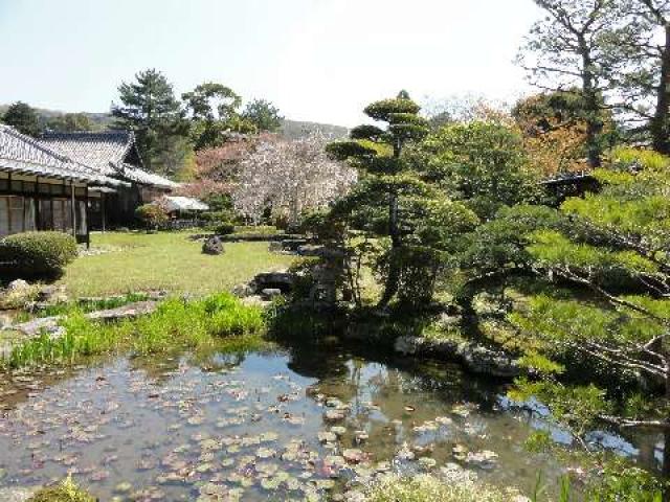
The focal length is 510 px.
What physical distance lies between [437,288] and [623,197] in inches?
355

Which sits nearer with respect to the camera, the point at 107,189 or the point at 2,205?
the point at 2,205

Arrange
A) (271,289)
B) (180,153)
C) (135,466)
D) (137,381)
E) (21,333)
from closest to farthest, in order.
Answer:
1. (135,466)
2. (137,381)
3. (21,333)
4. (271,289)
5. (180,153)

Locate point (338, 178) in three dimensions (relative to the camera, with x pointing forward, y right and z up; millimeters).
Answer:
(32438, 231, 4587)

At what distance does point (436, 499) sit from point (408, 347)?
5737 mm

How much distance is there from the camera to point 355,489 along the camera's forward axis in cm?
531

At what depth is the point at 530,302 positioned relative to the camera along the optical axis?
3.74 metres

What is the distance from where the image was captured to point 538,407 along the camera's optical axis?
25.3 feet

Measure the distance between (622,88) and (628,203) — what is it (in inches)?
633

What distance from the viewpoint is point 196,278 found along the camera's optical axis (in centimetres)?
1532

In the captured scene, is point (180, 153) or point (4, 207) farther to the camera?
point (180, 153)

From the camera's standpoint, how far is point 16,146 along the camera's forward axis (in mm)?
19516

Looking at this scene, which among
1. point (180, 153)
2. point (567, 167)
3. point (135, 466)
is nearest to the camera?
point (135, 466)

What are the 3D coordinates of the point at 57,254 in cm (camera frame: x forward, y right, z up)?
(1513, -817, -11)

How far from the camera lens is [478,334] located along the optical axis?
392 inches

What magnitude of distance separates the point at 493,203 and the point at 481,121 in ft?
6.86

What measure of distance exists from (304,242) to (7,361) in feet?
54.9

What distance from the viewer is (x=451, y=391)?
830 centimetres

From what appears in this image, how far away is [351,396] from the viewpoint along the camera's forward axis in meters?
8.07

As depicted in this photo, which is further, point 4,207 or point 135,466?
point 4,207

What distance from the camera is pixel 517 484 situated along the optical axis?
18.2 feet

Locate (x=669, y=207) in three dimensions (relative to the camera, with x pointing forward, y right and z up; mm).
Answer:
(3170, 2061, 268)

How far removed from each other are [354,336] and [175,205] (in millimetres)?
29853
